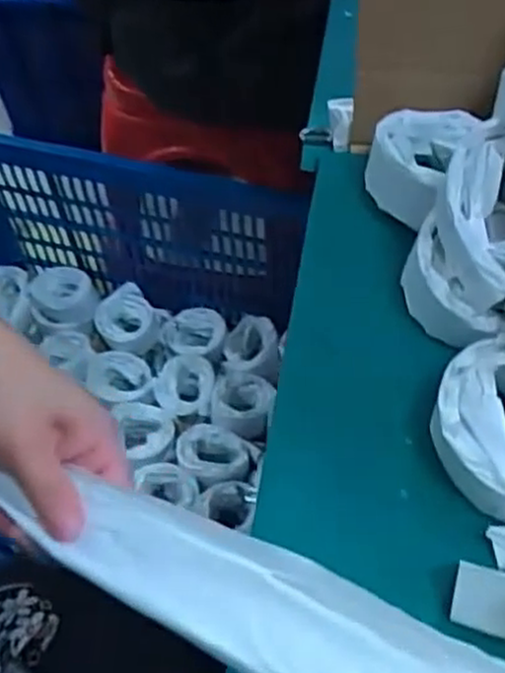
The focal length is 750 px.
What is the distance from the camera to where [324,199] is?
594mm

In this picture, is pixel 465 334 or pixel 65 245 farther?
pixel 65 245

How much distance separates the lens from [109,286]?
134.5 cm

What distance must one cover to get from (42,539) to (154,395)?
833 millimetres

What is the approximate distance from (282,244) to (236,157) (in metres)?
0.15

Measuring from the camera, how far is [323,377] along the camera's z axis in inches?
20.59

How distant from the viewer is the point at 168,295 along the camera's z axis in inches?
53.08

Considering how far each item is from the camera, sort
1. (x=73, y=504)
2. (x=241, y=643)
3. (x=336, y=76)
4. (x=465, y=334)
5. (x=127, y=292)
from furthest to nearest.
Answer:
(x=127, y=292) > (x=336, y=76) > (x=465, y=334) > (x=73, y=504) > (x=241, y=643)

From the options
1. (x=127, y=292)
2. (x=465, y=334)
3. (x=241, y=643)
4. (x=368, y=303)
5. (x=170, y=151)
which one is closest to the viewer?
(x=241, y=643)

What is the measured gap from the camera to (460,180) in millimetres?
434

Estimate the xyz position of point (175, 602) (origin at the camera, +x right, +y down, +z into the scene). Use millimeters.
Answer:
(-34, 119, 353)

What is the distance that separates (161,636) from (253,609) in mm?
257

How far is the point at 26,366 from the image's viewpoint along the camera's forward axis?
0.41m

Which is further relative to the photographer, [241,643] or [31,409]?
[31,409]

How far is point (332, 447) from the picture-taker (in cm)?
49.0

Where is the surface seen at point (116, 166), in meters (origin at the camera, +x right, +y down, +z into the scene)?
(-0.194, -0.249, 1.091)

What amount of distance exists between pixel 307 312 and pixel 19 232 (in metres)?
0.89

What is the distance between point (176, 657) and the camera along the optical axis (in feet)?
1.86

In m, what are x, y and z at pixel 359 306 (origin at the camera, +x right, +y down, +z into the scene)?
(0.077, -0.022, 0.530)

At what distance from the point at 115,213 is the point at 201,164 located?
0.503ft

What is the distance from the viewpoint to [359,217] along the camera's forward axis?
1.855 ft

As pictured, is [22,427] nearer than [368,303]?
Yes
